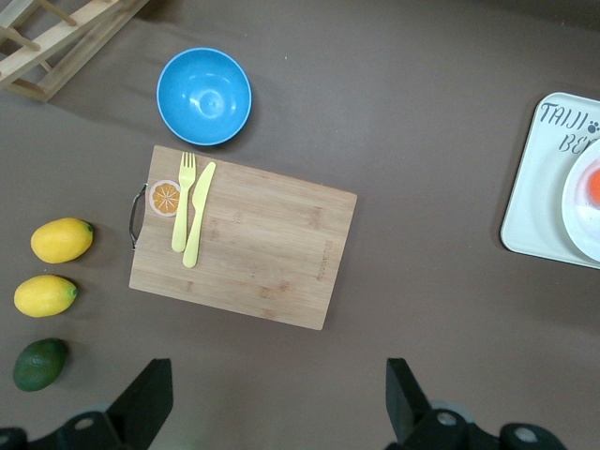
Looking at the image, is the wooden cutting board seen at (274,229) situated on the gripper's left or right?
Answer:
left
Looking down the gripper's axis, how far ahead of the tips is the wooden cutting board?
Answer:
42.6 cm
